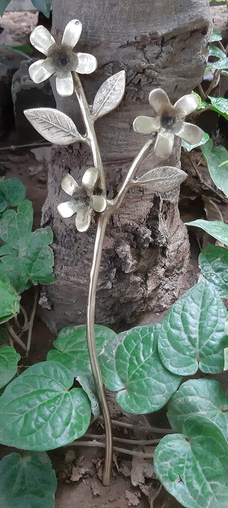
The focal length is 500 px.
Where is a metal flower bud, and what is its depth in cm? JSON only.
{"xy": [60, 58], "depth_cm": 40.9}
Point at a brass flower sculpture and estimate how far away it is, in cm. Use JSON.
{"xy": [96, 176], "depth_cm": 38.4}
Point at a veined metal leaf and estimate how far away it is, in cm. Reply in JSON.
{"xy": [54, 125], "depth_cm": 41.6}
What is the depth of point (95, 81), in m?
0.422
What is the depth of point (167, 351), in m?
0.414
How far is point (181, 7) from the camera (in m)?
0.401
